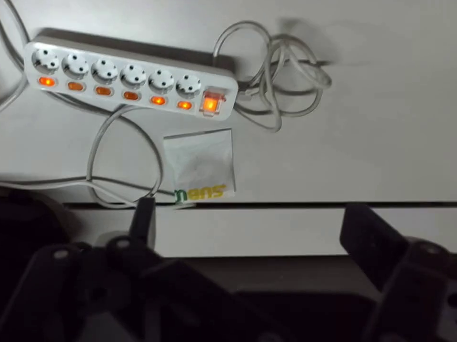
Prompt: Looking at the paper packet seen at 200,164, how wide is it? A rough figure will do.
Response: Approximately 13 centimeters.

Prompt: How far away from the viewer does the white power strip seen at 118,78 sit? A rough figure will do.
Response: Approximately 52 centimeters.

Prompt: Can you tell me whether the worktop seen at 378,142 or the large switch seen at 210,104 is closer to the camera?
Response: The large switch.

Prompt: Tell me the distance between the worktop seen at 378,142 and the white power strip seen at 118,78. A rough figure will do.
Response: Approximately 50 centimeters.

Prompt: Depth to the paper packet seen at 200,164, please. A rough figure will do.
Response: Approximately 66 centimeters.

